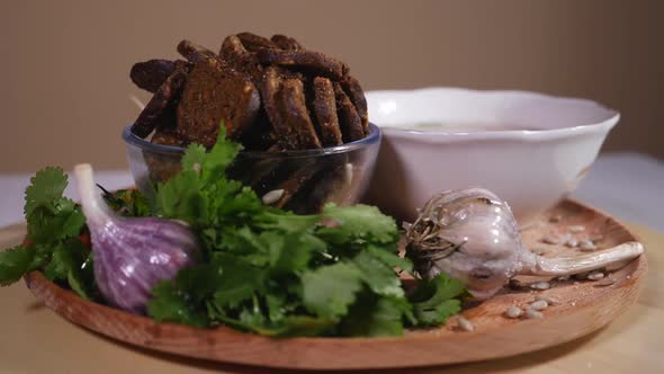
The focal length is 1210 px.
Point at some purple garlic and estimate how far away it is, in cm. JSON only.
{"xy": [487, 245], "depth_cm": 57.6}
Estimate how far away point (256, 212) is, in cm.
55.6
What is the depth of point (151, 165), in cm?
61.2
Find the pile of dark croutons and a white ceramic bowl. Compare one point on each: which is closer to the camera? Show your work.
Pile of dark croutons: pixel (252, 96), depth ≈ 58.9 cm
White ceramic bowl: pixel (482, 147), depth ≈ 66.8 cm
Depths: 58.9 < 66.8
Closer to the camera: pile of dark croutons
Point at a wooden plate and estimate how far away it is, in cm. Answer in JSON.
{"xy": [413, 345], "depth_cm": 52.3}
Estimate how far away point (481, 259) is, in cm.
57.6
